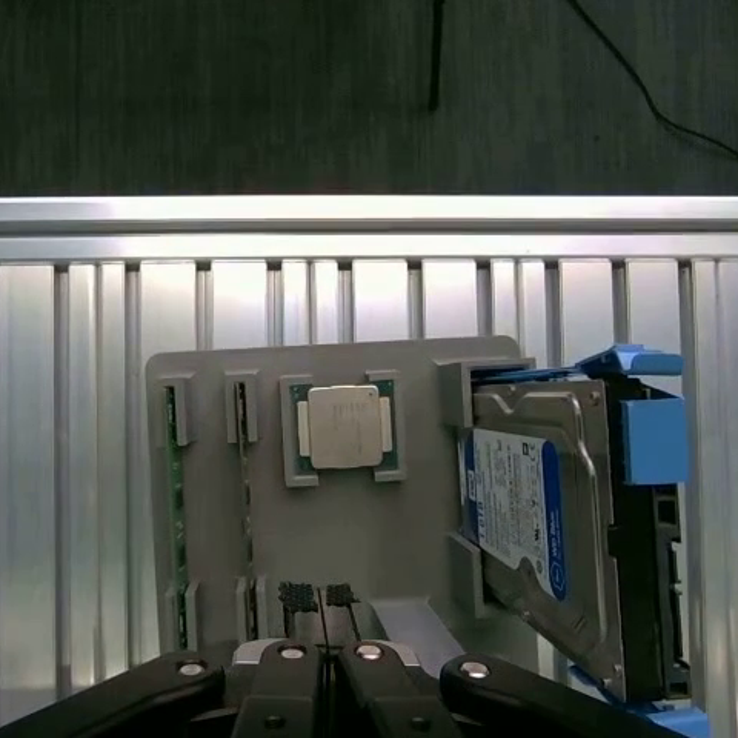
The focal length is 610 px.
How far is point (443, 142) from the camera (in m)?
1.227
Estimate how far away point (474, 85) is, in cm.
123.9
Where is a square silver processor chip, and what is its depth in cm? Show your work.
Pixel: (342, 423)
Opposite edges: (339, 386), (343, 467)
Span in the image = sqrt((343 - 339)**2 + (467 - 386)**2) = 81 px
Actual span ~ 4.3 cm
Distance from the camera = focal length * actual span / span in the image = 610 * 4.3 / 81 = 32.4 cm
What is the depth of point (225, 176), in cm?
119.4
